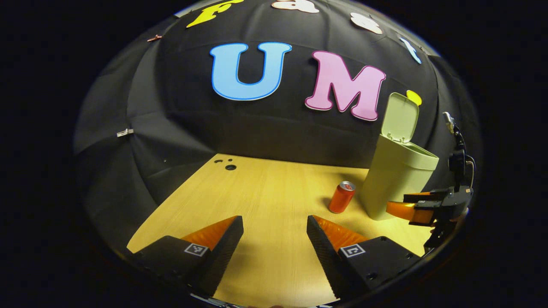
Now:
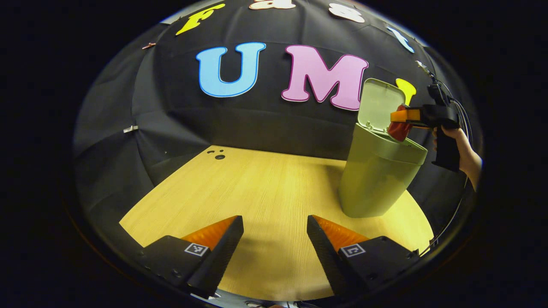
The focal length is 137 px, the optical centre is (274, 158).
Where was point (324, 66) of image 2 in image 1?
[348, 75]
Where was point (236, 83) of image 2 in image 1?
[257, 85]
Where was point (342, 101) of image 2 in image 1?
[361, 111]
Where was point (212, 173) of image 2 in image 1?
[228, 187]
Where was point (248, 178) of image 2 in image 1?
[272, 191]
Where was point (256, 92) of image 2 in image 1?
[276, 97]
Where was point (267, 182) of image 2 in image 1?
[293, 195]
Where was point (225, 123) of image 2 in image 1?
[238, 129]
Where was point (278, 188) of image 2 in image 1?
[306, 201]
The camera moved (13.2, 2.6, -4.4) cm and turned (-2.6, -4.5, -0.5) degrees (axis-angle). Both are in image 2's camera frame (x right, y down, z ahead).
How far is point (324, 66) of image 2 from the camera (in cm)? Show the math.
Same point in image 1: (348, 75)
Lens distortion: too large to triangulate
Depth: about 41.8 cm
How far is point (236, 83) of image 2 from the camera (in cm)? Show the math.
Same point in image 1: (257, 85)
Lens distortion: too large to triangulate
Depth: about 50.2 cm
